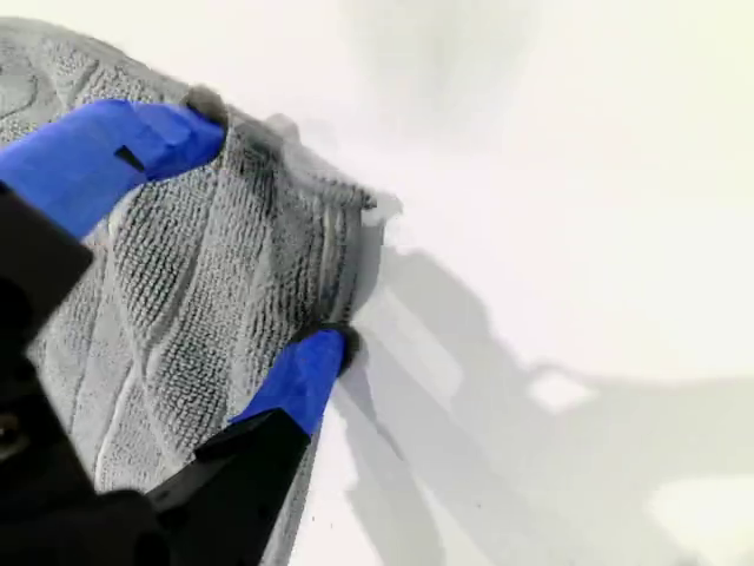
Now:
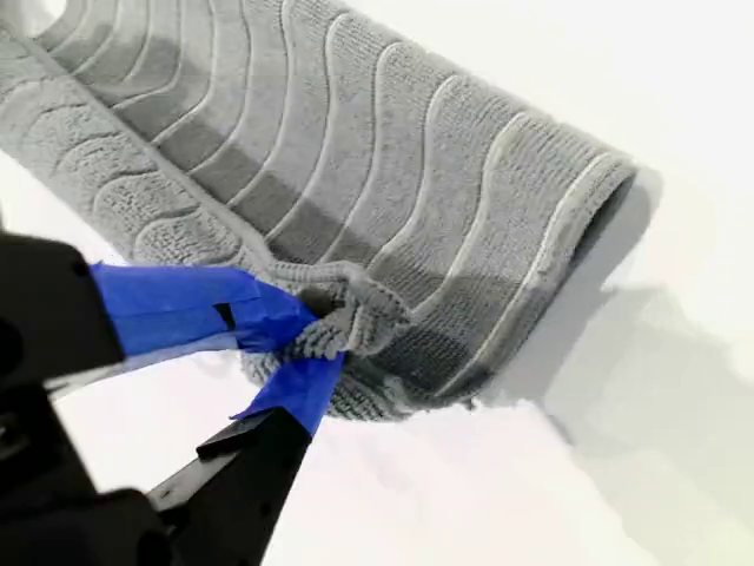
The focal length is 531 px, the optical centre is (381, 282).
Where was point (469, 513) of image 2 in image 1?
out of view
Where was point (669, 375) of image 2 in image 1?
out of view
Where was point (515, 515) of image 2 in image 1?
out of view
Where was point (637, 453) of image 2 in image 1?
out of view
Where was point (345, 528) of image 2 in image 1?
out of view
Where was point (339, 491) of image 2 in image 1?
out of view
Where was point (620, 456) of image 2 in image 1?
out of view
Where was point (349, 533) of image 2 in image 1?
out of view
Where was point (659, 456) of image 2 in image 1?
out of view
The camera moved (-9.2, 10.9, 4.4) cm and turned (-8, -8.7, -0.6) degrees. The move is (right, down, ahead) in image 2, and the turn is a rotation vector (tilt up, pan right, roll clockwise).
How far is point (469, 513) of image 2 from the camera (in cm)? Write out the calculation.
In image 1: out of view, so can't triangulate
Estimated depth ≈ 19.9 cm
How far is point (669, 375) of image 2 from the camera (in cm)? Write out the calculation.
In image 1: out of view, so can't triangulate
Estimated depth ≈ 14.7 cm
